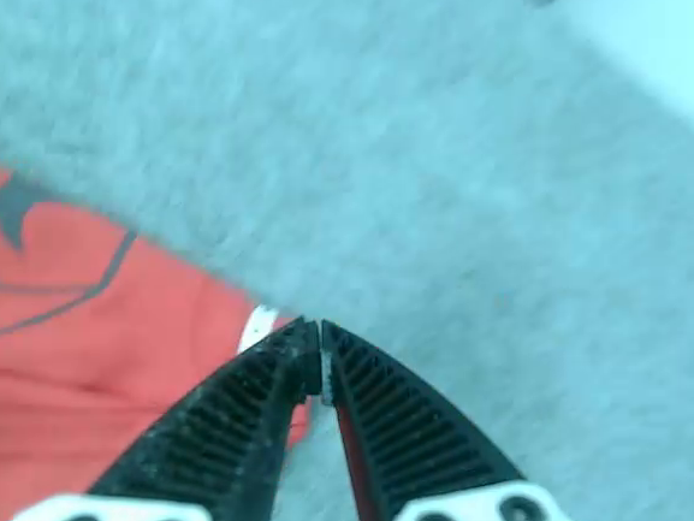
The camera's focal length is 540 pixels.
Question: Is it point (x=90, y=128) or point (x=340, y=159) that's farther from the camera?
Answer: point (x=340, y=159)

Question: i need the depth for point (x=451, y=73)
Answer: 334 mm

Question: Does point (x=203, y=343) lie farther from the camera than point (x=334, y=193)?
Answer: no

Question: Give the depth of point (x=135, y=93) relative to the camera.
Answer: 261 mm

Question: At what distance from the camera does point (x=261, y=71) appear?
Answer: 287 mm

